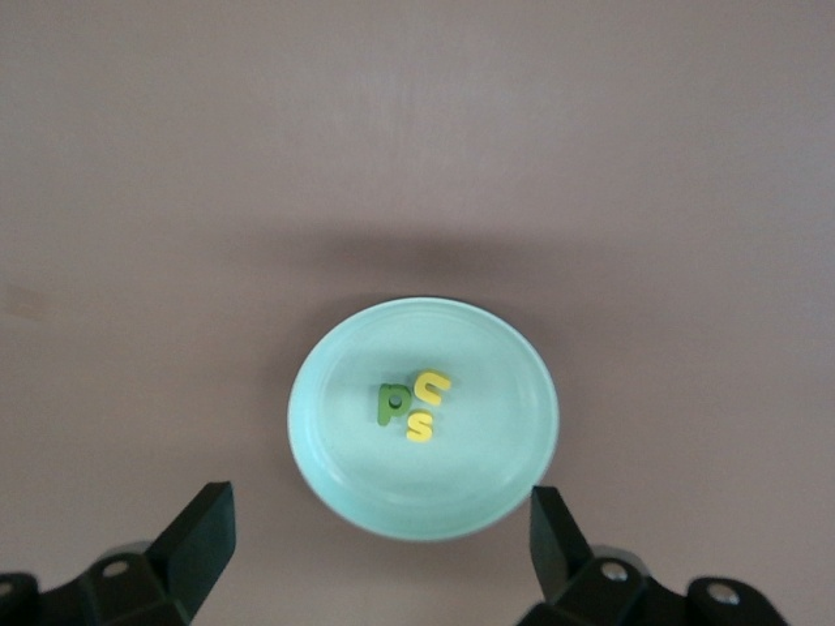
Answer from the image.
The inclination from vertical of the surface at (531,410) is 55°.
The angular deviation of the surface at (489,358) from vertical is 78°.
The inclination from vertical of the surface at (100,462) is 90°.
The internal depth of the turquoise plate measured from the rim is 2.2 cm.
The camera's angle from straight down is 15°.
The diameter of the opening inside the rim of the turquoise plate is 18.8 cm.
